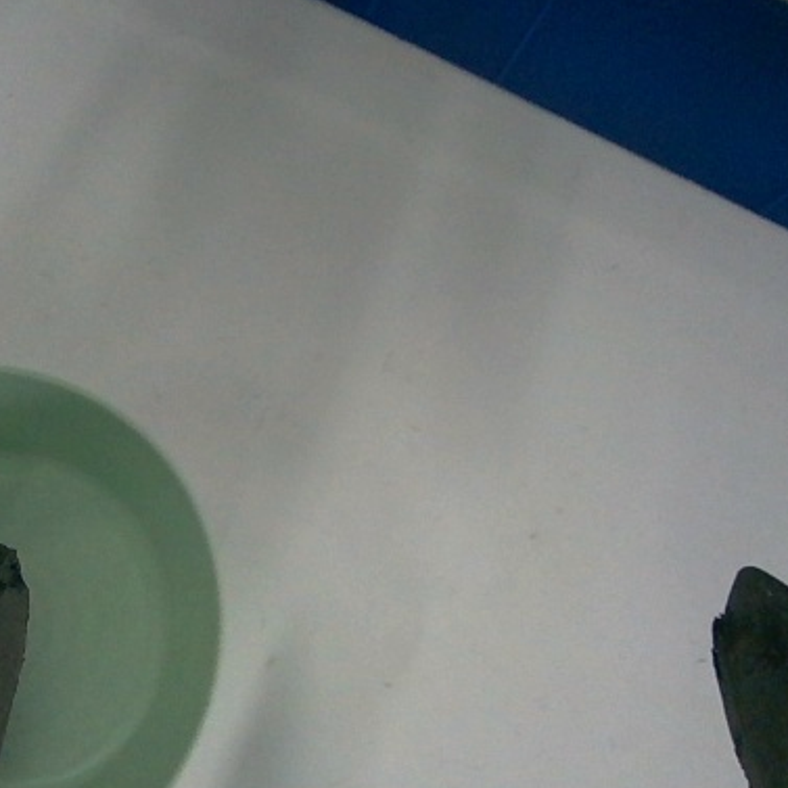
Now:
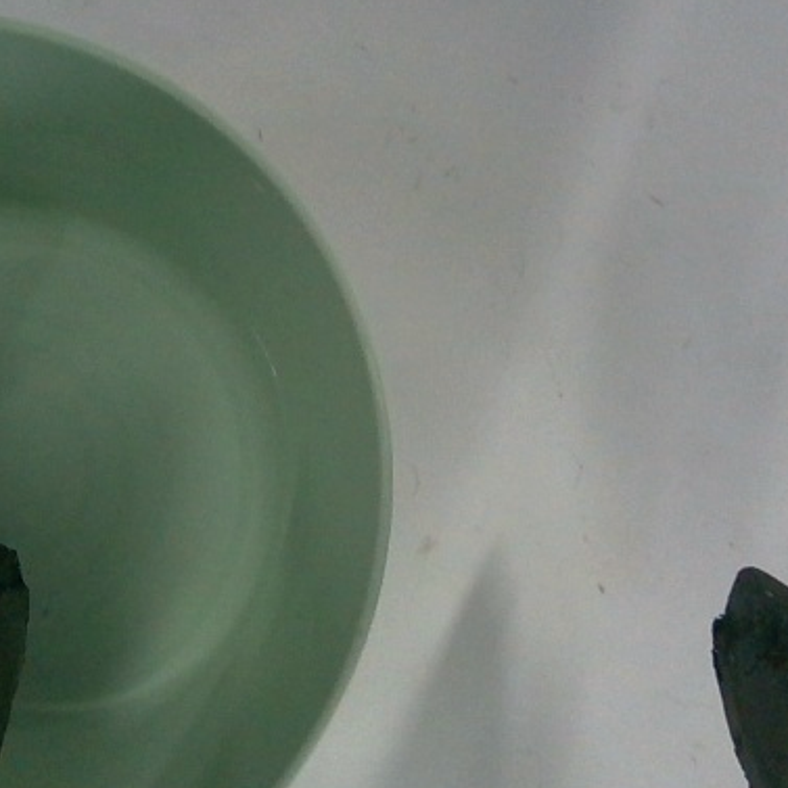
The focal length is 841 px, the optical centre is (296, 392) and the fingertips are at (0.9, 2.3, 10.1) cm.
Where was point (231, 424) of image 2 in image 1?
[141, 586]
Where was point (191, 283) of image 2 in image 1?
[115, 497]
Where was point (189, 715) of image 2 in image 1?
out of view
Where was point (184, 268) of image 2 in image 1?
[112, 489]
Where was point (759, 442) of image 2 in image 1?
[490, 581]
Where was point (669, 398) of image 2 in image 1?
[429, 554]
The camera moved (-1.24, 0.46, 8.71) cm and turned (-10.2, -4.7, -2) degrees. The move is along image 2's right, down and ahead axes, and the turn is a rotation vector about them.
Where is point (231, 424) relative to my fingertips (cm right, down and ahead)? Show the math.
Same point in image 1: (141, 586)
Lens distortion: small
Without the rotation = (141, 586) rotated by (10.2, 4.7, 2) degrees = (211, 427)
Parallax in x = 211 - 231 = -20 px
Pixels from centre = 211 - 296 = -85 px
Depth = (focal length · move right - pixels from centre · move ahead) / parallax = (841 · (-1.24) - (-85) · 8.71) / (-20) = (-1042.84 - (-740.35)) / (-20) = -302.49 / (-20) = 15.1 cm
Right of the camera = (x - centre x) · depth / focal length = (231 - 296) · 15.1 / 841 = -1.2 cm
Down from the camera = (y - centre y) · depth / focal length = (424 - 392) · 15.1 / 841 = 0.6 cm
From the fingertips = (right, down, depth) - fingertips = (-1.2, 0.6, 15.1) - (0.9, 2.3, 10.1) = (-2.1, -1.7, 5.0) cm
Between the fingers? no
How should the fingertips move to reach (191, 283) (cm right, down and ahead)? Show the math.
Same point in image 1: (115, 497)
Lens distortion: small
Without the rotation = (115, 497) rotated by (10.2, 4.7, 2) degrees = (186, 341)
Parallax in y = 341 - 283 = 58 px
Pixels from centre = 341 - 392 = -51 px
Depth = (focal length · move down - pixels from centre · move ahead) / parallax = (841 · 0.46 - (-51) · 8.71) / 58 = (386.86 - (-444.21)) / 58 = 831.07 / 58 = 14.3 cm
Right of the camera = (x - centre x) · depth / focal length = (191 - 296) · 14.3 / 841 = -1.8 cm
Down from the camera = (y - centre y) · depth / focal length = (283 - 392) · 14.3 / 841 = -1.9 cm
From the fingertips = (right, down, depth) - fingertips = (-1.8, -1.9, 14.3) - (0.9, 2.3, 10.1) = (-2.7, -4.2, 4.2) cm
Between the fingers? no
